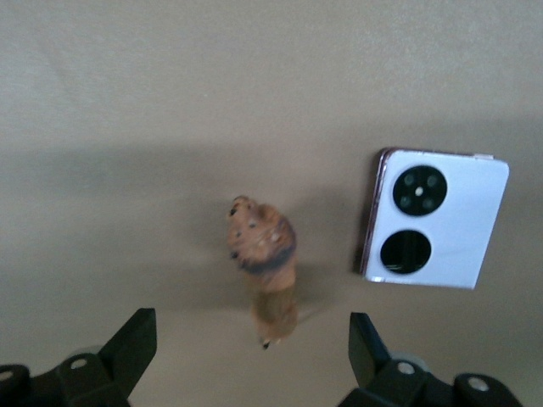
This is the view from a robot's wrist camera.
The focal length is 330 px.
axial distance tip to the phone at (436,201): 3.7cm
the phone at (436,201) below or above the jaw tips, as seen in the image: above
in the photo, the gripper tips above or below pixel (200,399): above
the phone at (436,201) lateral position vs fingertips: right by 10.7cm
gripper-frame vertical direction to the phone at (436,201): up
